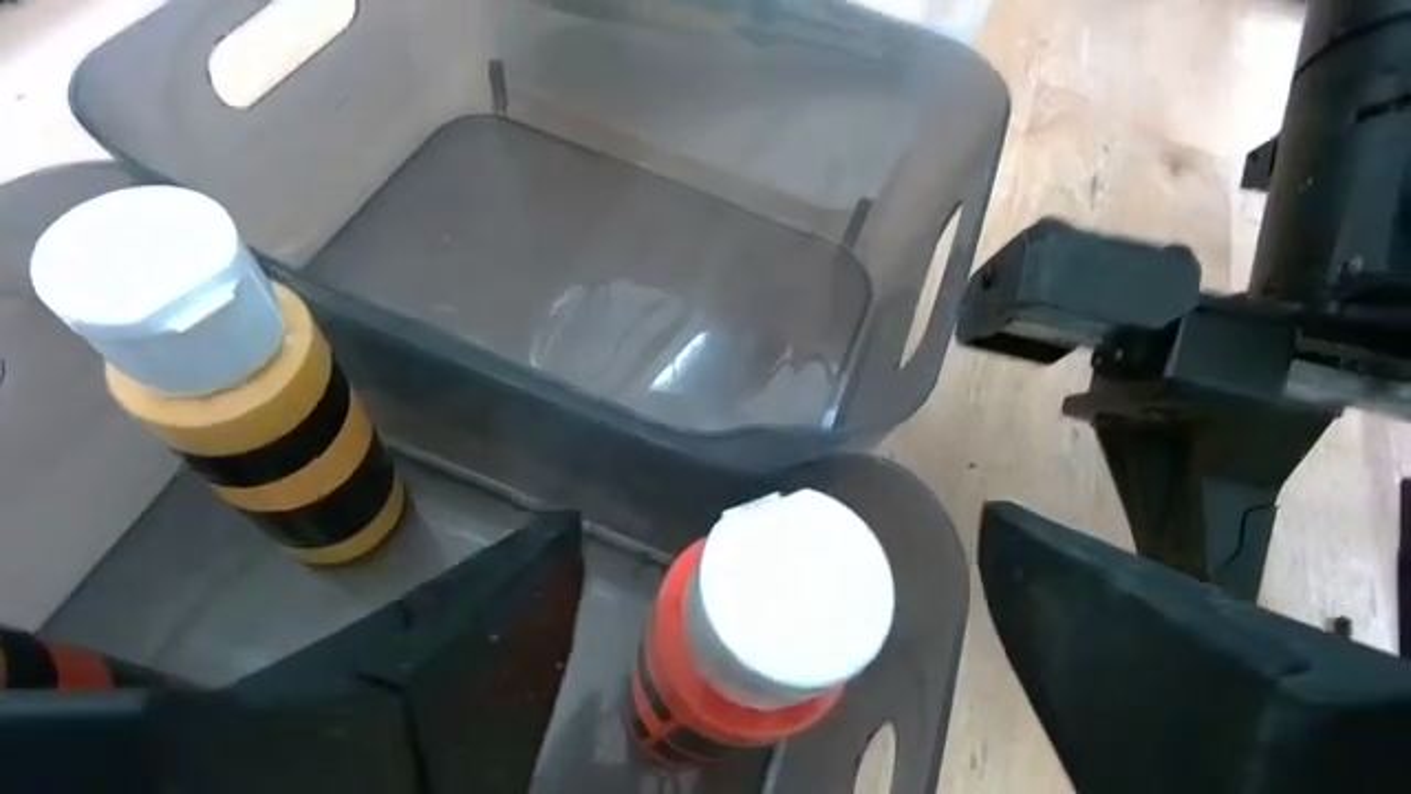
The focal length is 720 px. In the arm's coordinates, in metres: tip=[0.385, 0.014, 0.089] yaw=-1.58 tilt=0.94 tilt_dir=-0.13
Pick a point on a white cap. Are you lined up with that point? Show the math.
White cap: pixel (763, 625)
Going straight down, the gripper lands at: (777, 530)
Offset right in the image ≈ -0.005 m
Offset up in the image ≈ -0.018 m
Image right, in the arm's axes = (cos(yaw), sin(yaw)) = (cos(-1.58), sin(-1.58)) = (-0.009, -1.000)
Image up, in the arm's axes = (-sin(yaw), cos(yaw)) = (1.000, -0.009)
Move = offset right · image right + offset up · image up = -0.005 · (-0.009, -1.000) + (-0.018) · (1.000, -0.009) = (-0.018, 0.005) m
Target = tip + move = (0.385, 0.014) + (-0.018, 0.005) = (0.367, 0.019) m
Distance to move = √((-0.018)² + 0.005²) = 0.019 m
Lined up (within 0.02 m)? 0.019 < 0.02, so yes
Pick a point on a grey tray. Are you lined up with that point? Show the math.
Grey tray: pixel (640, 287)
Going straight down, the gripper lands at: (777, 530)
Offset right in the image ≈ -0.021 m
Offset up in the image ≈ 0.123 m
Image right, in the arm's axes = (cos(yaw), sin(yaw)) = (cos(-1.58), sin(-1.58)) = (-0.009, -1.000)
Image up, in the arm's axes = (-sin(yaw), cos(yaw)) = (1.000, -0.009)
Move = offset right · image right + offset up · image up = -0.021 · (-0.009, -1.000) + 0.123 · (1.000, -0.009) = (0.123, 0.020) m
Target = tip + move = (0.385, 0.014) + (0.123, 0.020) = (0.508, 0.034) m
Distance to move = √(0.123² + 0.020²) = 0.125 m
Lined up (within 0.02 m)? 0.125 ≥ 0.02, so no
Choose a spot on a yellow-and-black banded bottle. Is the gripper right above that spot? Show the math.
Yellow-and-black banded bottle: pixel (221, 380)
Going straight down, the gripper lands at: (777, 530)
Offset right in the image ≈ -0.090 m
Offset up in the image ≈ 0.023 m
Image right, in the arm's axes = (cos(yaw), sin(yaw)) = (cos(-1.58), sin(-1.58)) = (-0.009, -1.000)
Image up, in the arm's axes = (-sin(yaw), cos(yaw)) = (1.000, -0.009)
Move = offset right · image right + offset up · image up = -0.090 · (-0.009, -1.000) + 0.023 · (1.000, -0.009) = (0.024, 0.090) m
Target = tip + move = (0.385, 0.014) + (0.024, 0.090) = (0.409, 0.104) m
Distance to move = √(0.024² + 0.090²) = 0.093 m
Lined up (within 0.02 m)? 0.093 ≥ 0.02, so no
